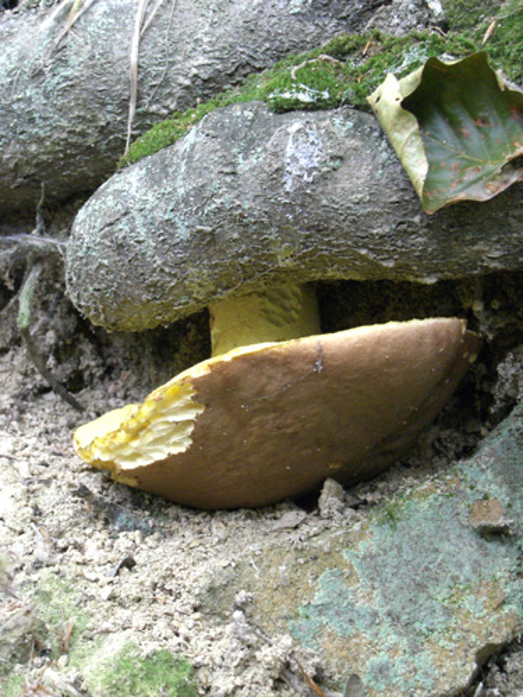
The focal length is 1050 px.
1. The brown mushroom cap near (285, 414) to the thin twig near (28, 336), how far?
0.133 meters
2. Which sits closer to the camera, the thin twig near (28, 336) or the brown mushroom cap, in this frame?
The brown mushroom cap
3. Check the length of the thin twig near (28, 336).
0.053 meters
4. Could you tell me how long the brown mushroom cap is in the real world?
0.100 meters
